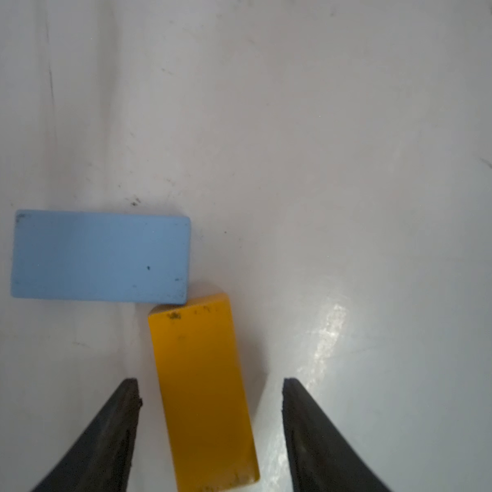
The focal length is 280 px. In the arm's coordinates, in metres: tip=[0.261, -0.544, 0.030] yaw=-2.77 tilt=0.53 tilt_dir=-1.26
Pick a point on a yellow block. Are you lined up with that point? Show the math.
Yellow block: at (194, 344)
Going straight down, the gripper lands at: (212, 395)
Offset right in the picture ≈ -0.005 m
Offset up in the picture ≈ 0.017 m
Picture right, in the arm's axes = (cos(yaw), sin(yaw)) = (cos(-2.77), sin(-2.77)) = (-0.932, -0.363)
Picture up, in the arm's axes = (-sin(yaw), cos(yaw)) = (0.363, -0.932)
Move = offset right · picture right + offset up · picture up = -0.005 · (-0.932, -0.363) + 0.017 · (0.363, -0.932) = (0.011, -0.014) m
Goal = tip + move = (0.261, -0.544) + (0.011, -0.014) = (0.272, -0.558) m
Distance to move = √(0.011² + (-0.014)²) = 0.018 m
Lined up (within 0.02 m)? 0.018 < 0.02, so yes
